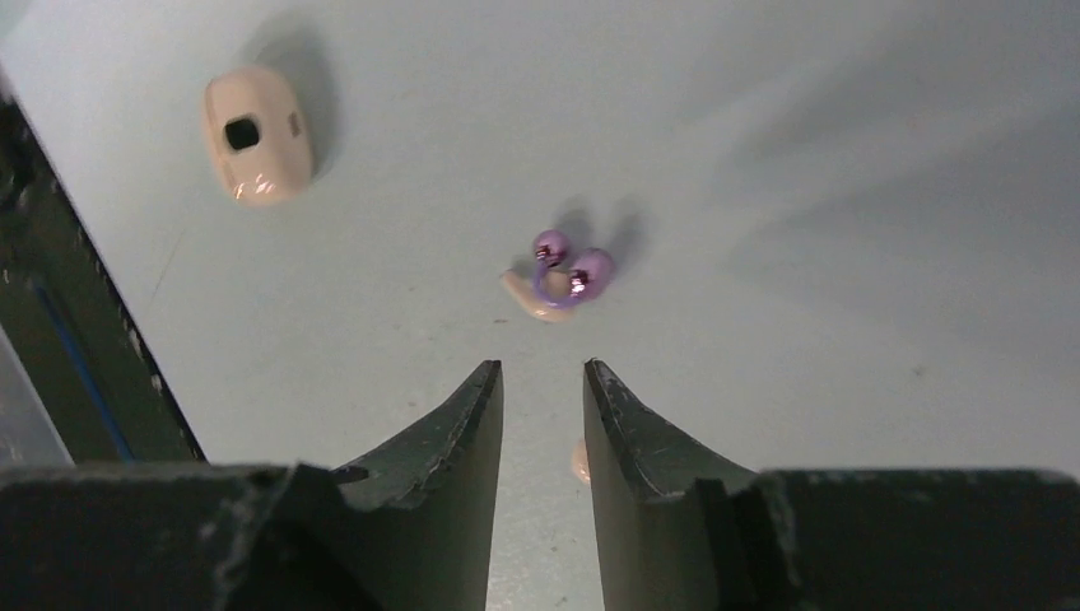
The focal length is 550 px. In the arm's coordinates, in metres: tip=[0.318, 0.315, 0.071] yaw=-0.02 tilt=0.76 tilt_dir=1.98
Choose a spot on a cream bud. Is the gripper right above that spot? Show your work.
Cream bud: pixel (532, 302)
Spot straight below the gripper: (599, 325)
Gap right in the picture ≈ -0.025 m
Gap up in the picture ≈ 0.007 m
Picture right, in the arm's axes = (cos(yaw), sin(yaw)) = (cos(-0.02), sin(-0.02)) = (1.000, -0.020)
Picture up, in the arm's axes = (-sin(yaw), cos(yaw)) = (0.020, 1.000)
Move = gap right · picture right + gap up · picture up = -0.025 · (1.000, -0.020) + 0.007 · (0.020, 1.000) = (-0.025, 0.007) m
New position = tip + move = (0.318, 0.315) + (-0.025, 0.007) = (0.293, 0.322) m
Distance to move = √((-0.025)² + 0.007²) = 0.026 m
Lined up (within 0.02 m)? 0.026 ≥ 0.02, so no
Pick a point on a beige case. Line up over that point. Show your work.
Beige case: pixel (259, 135)
Spot straight below the gripper: (599, 325)
Gap right in the picture ≈ -0.133 m
Gap up in the picture ≈ 0.069 m
Picture right, in the arm's axes = (cos(yaw), sin(yaw)) = (cos(-0.02), sin(-0.02)) = (1.000, -0.020)
Picture up, in the arm's axes = (-sin(yaw), cos(yaw)) = (0.020, 1.000)
Move = gap right · picture right + gap up · picture up = -0.133 · (1.000, -0.020) + 0.069 · (0.020, 1.000) = (-0.132, 0.072) m
New position = tip + move = (0.318, 0.315) + (-0.132, 0.072) = (0.186, 0.387) m
Distance to move = √((-0.132)² + 0.072²) = 0.150 m
Lined up to begin with (within 0.02 m)? 0.150 ≥ 0.02, so no
